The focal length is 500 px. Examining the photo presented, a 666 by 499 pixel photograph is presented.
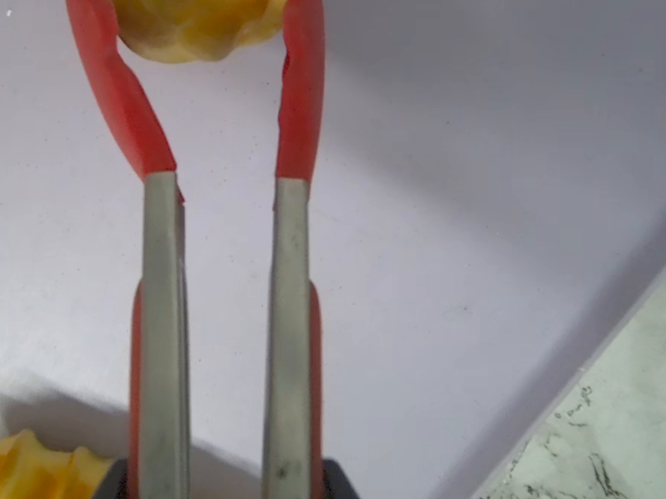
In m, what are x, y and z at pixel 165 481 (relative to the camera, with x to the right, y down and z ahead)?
(-0.028, 0.036, 0.082)

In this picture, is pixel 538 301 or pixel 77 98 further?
pixel 538 301

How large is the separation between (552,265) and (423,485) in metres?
0.100

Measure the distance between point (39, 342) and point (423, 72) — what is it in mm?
174

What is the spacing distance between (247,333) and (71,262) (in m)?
0.073

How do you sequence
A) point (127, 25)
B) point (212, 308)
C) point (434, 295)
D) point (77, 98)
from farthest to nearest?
point (434, 295), point (212, 308), point (77, 98), point (127, 25)

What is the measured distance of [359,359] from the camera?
0.212 metres

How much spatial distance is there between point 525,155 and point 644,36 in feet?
0.188

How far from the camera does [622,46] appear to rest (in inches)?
8.10

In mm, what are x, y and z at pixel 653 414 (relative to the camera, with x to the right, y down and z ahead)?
(130, 64, 253)

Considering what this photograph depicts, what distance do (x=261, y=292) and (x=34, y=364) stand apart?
0.304ft

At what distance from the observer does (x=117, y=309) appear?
0.184m

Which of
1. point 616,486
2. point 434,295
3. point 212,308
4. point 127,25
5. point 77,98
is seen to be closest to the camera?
point 127,25

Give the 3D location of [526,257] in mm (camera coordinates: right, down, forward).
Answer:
(72, 2, 218)

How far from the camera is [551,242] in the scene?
219 mm

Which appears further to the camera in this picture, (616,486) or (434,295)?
(616,486)

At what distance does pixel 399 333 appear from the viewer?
213mm

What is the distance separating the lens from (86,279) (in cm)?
17.8

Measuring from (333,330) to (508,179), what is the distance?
8.6cm

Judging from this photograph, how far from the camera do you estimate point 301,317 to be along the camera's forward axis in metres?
0.091

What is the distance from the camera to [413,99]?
19.2cm

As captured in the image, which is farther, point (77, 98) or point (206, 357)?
point (206, 357)

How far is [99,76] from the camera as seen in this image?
10.4 centimetres
